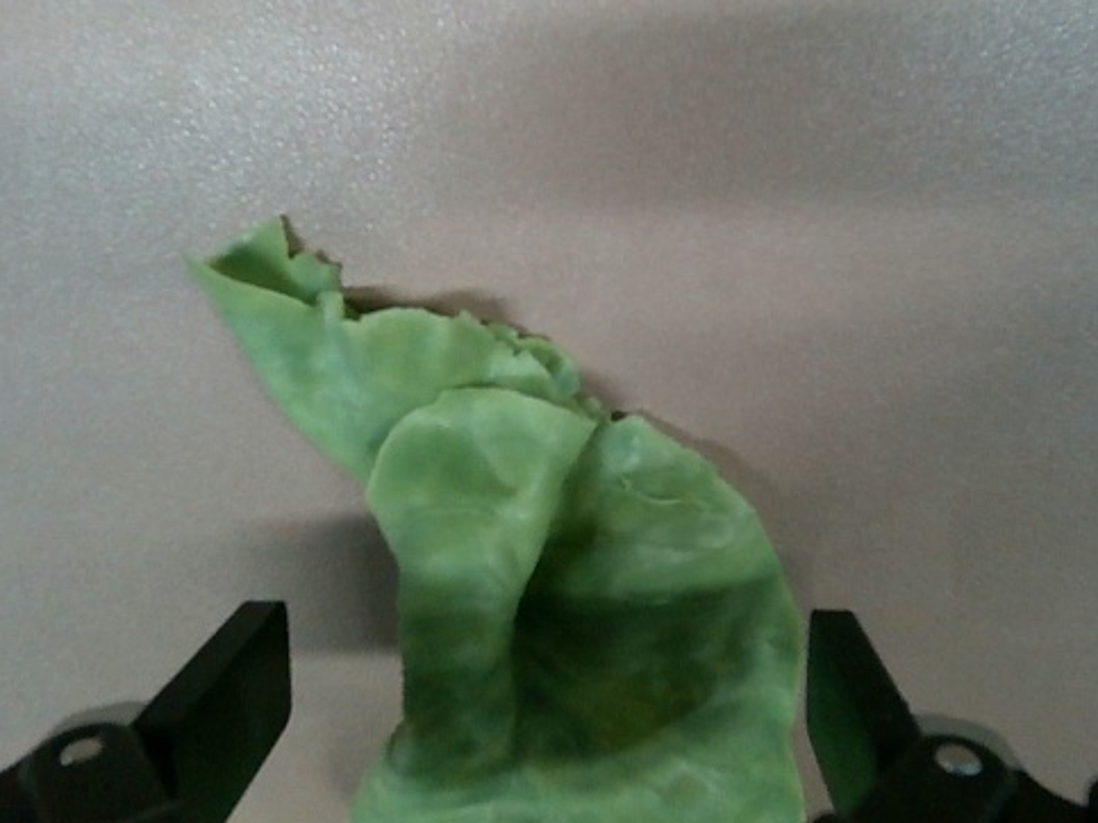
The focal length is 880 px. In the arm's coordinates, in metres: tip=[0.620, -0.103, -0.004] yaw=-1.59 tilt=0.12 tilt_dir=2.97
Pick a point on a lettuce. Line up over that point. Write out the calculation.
Lettuce: pixel (553, 628)
Going straight down, the gripper lands at: (549, 652)
Offset right in the picture ≈ 0.002 m
Offset up in the picture ≈ 0.011 m
Picture right, in the arm's axes = (cos(yaw), sin(yaw)) = (cos(-1.59), sin(-1.59)) = (-0.019, -1.000)
Picture up, in the arm's axes = (-sin(yaw), cos(yaw)) = (1.000, -0.019)
Move = offset right · picture right + offset up · picture up = 0.002 · (-0.019, -1.000) + 0.011 · (1.000, -0.019) = (0.011, -0.002) m
Target = tip + move = (0.620, -0.103) + (0.011, -0.002) = (0.631, -0.105) m
Distance to move = √(0.011² + (-0.002)²) = 0.011 m
Lined up already (within 0.02 m)? 0.011 < 0.02, so yes
